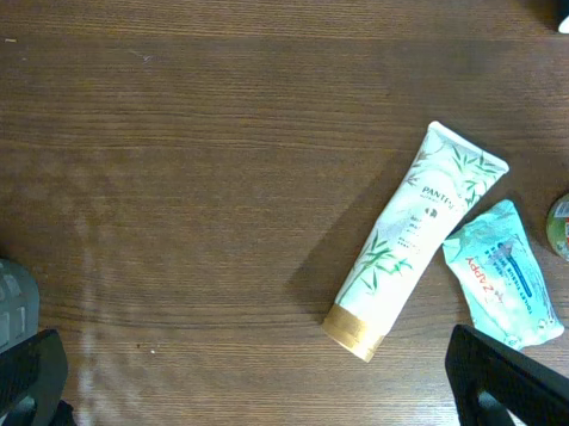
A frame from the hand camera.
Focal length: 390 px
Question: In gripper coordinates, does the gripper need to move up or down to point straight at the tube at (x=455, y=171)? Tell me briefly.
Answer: It's down in the gripper's frame.

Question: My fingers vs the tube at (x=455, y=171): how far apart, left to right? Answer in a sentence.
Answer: The side offset from the fingertips to the tube at (x=455, y=171) works out to 168 millimeters to the right.

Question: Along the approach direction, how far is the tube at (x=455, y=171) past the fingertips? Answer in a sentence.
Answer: In the pointing direction, the distance still to close between the jaws and the tube at (x=455, y=171) is 242 millimeters.

